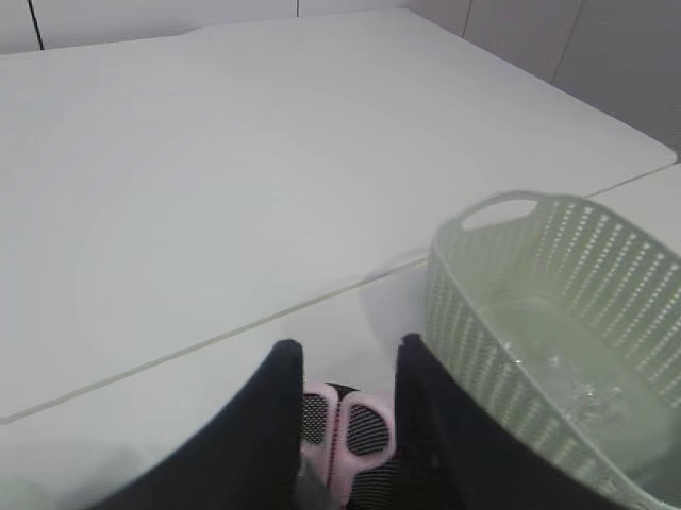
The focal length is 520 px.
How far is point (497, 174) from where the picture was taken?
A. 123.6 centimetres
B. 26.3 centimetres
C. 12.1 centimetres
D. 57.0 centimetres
D

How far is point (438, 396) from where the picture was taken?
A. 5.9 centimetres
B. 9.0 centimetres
B

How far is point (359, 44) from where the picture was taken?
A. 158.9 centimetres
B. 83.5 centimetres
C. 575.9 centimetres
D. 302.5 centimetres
B

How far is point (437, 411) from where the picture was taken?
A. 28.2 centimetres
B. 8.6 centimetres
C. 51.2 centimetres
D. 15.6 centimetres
B

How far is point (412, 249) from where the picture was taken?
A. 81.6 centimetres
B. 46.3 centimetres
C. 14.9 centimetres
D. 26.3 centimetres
B

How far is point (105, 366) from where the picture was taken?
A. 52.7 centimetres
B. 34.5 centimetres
B

